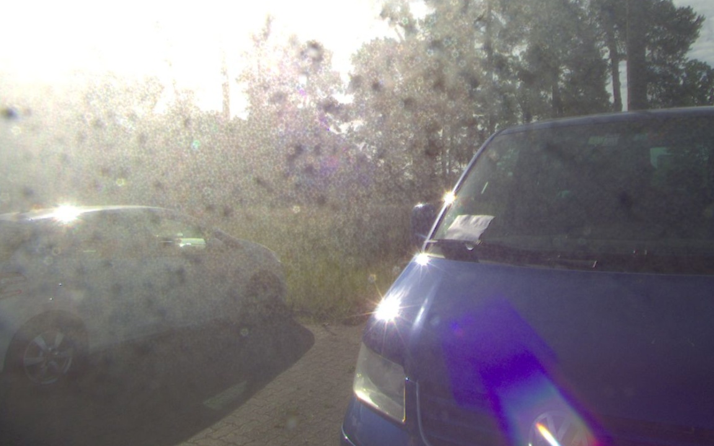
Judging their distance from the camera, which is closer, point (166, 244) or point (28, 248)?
point (28, 248)

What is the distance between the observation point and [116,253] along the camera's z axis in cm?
571

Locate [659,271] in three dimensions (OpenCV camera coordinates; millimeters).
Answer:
(1031, 157, 2043)

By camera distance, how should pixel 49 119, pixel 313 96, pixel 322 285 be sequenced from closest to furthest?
pixel 322 285, pixel 49 119, pixel 313 96

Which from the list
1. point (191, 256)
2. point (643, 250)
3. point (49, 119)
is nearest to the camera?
point (643, 250)

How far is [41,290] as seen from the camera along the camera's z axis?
5119 mm

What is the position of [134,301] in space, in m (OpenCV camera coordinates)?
(-2.08, 0.71, 5.80)

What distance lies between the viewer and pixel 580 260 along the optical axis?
2.25 meters

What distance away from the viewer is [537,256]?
2397 millimetres

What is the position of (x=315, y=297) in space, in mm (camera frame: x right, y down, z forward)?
(-507, 873, 7581)

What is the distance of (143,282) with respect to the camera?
588 cm

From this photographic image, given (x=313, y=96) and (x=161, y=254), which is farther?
(x=313, y=96)

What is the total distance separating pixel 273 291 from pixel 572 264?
544 cm

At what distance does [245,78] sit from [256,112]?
493cm

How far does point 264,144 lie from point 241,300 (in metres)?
58.8

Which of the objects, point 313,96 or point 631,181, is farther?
point 313,96

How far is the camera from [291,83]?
62139 mm

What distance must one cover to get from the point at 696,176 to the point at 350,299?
170 inches

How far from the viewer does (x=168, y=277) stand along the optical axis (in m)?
6.08

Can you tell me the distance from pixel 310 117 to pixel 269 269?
186 ft

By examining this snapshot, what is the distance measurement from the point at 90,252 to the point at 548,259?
4.60 m

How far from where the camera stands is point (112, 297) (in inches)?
221

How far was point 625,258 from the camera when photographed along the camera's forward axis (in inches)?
85.8
